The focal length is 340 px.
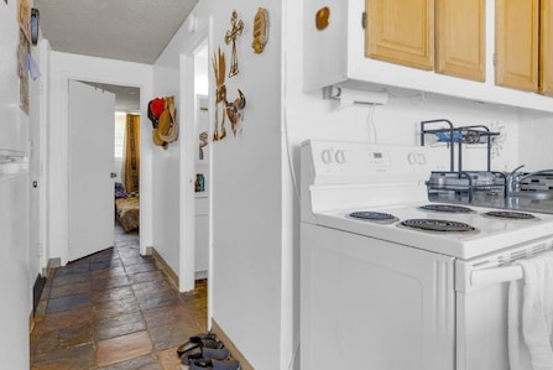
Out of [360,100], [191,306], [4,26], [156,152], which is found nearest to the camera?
[4,26]

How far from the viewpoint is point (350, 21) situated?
46.5 inches

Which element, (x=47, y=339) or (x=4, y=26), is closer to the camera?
(x=4, y=26)

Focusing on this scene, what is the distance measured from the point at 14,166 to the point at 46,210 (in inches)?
121

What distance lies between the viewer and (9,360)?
851 millimetres

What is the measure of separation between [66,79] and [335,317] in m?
3.76

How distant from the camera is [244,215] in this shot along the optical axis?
1.77 m

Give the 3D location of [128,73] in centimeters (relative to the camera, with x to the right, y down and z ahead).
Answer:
(-171, -129, 386)

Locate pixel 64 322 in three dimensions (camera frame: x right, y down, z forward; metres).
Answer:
(-1.45, 0.94, 2.38)

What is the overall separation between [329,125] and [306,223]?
1.56ft

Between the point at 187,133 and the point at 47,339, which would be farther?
the point at 187,133

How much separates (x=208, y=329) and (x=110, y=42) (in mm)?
2745

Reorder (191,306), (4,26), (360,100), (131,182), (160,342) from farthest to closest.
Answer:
(131,182) → (191,306) → (160,342) → (360,100) → (4,26)

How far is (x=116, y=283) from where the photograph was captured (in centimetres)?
310

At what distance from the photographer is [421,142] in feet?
6.14

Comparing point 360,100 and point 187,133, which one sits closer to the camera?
point 360,100

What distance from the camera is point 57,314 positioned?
2.49 metres

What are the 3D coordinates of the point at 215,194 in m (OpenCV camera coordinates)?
(-0.38, 0.06, 2.16)

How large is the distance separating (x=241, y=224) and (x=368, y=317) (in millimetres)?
901

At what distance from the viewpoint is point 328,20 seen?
49.9 inches

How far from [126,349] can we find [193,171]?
1.38 meters

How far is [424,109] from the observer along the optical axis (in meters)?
1.89

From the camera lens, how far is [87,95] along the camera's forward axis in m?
3.81
